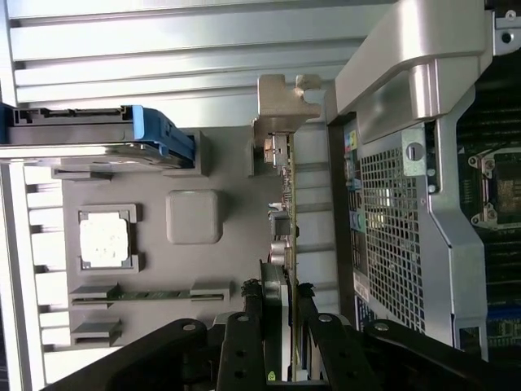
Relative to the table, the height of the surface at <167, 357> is 22 centimeters.
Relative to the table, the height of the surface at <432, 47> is 17 centimeters.
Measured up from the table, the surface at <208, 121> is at 0 centimeters.
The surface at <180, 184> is 0 centimeters above the table.
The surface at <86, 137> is 16 centimeters above the table.
